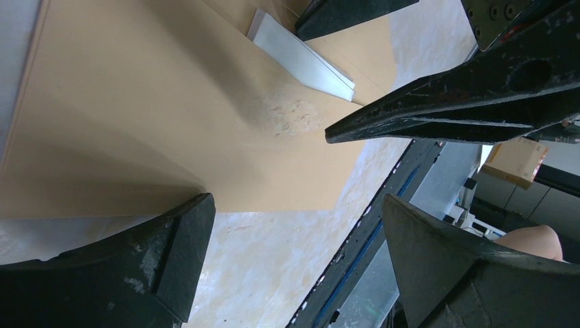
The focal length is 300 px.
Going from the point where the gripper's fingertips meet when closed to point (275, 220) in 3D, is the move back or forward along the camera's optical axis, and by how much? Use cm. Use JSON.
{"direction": "forward", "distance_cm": 6.0}

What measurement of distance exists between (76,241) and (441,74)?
5.69 inches

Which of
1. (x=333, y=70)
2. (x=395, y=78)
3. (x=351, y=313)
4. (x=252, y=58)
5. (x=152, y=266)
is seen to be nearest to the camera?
(x=152, y=266)

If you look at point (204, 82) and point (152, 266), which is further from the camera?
point (204, 82)

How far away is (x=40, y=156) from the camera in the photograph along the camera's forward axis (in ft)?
0.306

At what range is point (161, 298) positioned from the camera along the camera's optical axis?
0.095 meters

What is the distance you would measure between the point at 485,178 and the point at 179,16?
15.887 feet

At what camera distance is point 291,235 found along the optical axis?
0.770ft

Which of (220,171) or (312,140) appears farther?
(312,140)

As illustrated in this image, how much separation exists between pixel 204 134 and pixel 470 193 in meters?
0.884

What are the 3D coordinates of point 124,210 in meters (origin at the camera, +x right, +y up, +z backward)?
(-0.071, -0.019, -0.122)

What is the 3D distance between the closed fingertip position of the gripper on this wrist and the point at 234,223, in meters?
0.049

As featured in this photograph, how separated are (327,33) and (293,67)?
0.96 inches

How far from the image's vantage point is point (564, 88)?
7.2cm

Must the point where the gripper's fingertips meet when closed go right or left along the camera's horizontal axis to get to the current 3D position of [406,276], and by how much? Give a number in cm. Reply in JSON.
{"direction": "right", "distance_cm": 4.4}

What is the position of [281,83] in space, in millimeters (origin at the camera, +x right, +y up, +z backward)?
(-7, 43, -157)

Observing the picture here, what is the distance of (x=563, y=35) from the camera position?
68 mm

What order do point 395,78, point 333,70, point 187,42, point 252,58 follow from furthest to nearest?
point 395,78 > point 333,70 > point 252,58 > point 187,42

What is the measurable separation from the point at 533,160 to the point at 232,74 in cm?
454.0

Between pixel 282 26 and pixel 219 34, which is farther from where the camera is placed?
pixel 282 26

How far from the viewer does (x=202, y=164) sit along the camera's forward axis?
142 millimetres

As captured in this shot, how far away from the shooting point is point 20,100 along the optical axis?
0.084 metres

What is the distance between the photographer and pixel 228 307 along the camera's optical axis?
0.212m

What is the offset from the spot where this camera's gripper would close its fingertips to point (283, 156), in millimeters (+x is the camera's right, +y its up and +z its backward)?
(-7, 24, -35)

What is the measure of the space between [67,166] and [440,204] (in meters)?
0.695

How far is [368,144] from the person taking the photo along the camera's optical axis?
270 mm

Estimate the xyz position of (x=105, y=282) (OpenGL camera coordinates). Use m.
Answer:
(-0.044, -0.027, -0.068)
